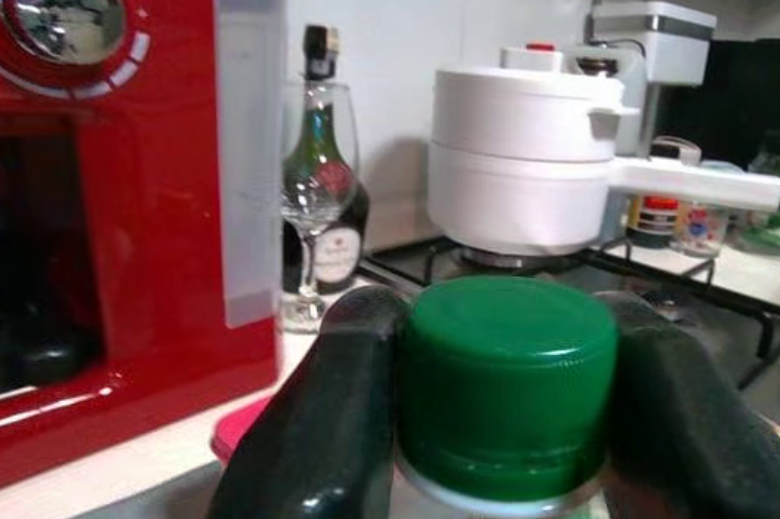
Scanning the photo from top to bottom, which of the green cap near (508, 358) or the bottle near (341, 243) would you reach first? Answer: the bottle
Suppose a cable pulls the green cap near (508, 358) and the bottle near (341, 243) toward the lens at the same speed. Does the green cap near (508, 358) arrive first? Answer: yes
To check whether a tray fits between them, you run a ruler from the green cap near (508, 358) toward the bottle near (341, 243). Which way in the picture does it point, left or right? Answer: left
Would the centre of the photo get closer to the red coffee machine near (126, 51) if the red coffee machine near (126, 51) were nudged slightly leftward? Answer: no
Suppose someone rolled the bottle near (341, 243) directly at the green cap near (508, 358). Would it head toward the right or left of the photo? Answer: right
